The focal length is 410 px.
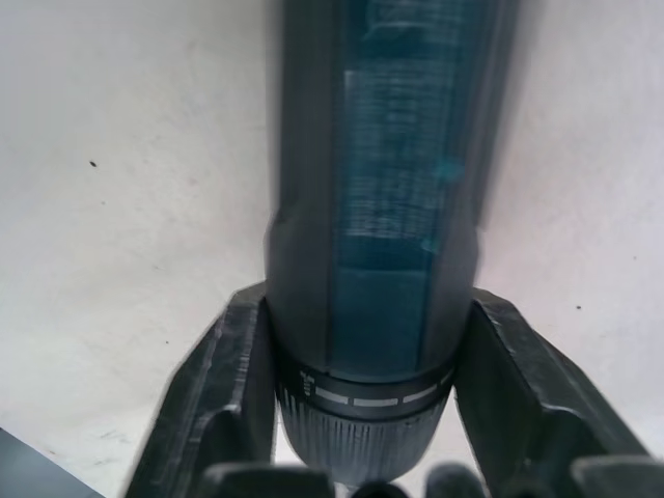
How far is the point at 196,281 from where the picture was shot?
0.103m

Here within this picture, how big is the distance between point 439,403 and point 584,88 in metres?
0.066

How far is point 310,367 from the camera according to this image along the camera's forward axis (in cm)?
7.2

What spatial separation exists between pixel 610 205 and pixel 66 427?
171 mm

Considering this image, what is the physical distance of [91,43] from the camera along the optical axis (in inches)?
3.02

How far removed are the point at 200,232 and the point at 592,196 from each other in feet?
0.288

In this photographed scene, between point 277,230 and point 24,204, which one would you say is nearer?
point 277,230

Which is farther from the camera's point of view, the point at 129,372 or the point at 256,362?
the point at 129,372

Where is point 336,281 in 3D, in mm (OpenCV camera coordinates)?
(0, 5, 63)

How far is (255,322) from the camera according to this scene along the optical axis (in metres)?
0.074

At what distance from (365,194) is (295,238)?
15mm

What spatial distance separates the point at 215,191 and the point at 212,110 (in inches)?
0.69

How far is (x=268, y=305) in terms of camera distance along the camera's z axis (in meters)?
0.082

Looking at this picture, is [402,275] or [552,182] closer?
[402,275]

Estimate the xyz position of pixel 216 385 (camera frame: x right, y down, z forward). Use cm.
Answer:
(-1.8, 2.1, 6.1)

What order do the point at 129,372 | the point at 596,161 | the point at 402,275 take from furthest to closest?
the point at 129,372 → the point at 596,161 → the point at 402,275

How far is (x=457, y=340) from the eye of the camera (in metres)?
0.076

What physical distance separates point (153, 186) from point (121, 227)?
0.015 metres

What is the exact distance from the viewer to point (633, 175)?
85 mm

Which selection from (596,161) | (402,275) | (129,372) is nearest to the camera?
(402,275)

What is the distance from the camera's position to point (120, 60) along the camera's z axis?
0.078 m

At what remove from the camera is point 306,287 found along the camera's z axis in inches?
2.62

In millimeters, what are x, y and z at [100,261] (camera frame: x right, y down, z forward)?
(-59, 4, 102)
